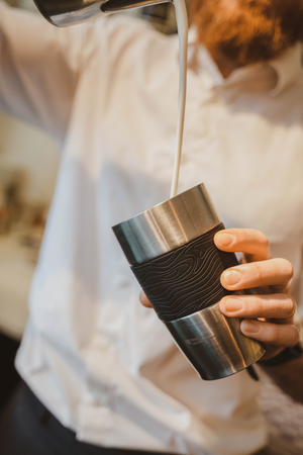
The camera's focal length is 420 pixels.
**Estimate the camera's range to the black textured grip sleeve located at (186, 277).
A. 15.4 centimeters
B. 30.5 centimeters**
B

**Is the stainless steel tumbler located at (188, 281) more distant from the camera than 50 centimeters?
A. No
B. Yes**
A

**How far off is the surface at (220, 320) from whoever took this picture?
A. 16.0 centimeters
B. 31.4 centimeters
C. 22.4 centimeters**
B

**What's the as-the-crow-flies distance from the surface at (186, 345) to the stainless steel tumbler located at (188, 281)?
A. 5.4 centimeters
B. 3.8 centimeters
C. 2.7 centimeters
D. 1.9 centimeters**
A

